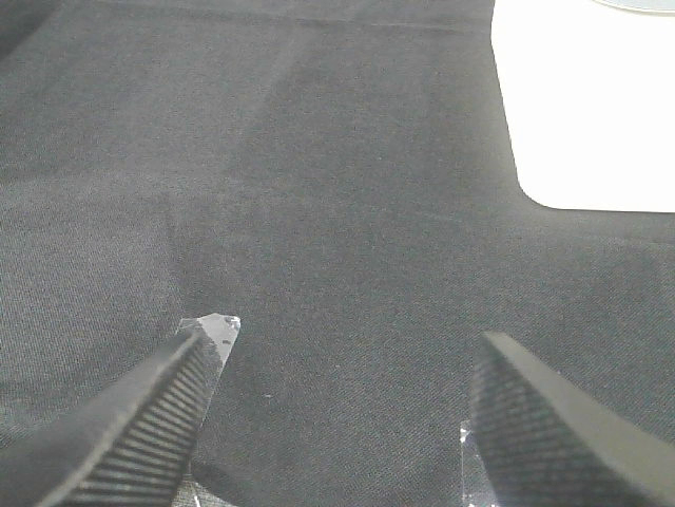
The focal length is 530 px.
**What distance is the point at (661,319) from the camera at? Reply in plain English.**
Its depth is about 38.3 cm.

**How far into the scene is the point at (123,141), counting from the camera? Reply in plain English.**
About 52.6 cm.

**Roughly how far is the point at (596,382) from the point at (299,24) in the actual scene? Reply in plain English.**
Roughly 51.2 cm.

**If you stretched a string from the point at (271,81) straight to the point at (116,118), how long would it be? Reply in plain English.**
Close to 16.6 cm.

**Could you work out the distance between the point at (123,141) and the point at (661,319)? Reply in plain English.**
That's roughly 49.1 cm.

**Depth to the point at (271,81), please. Reply in plain English.**
Estimated at 57.9 cm.

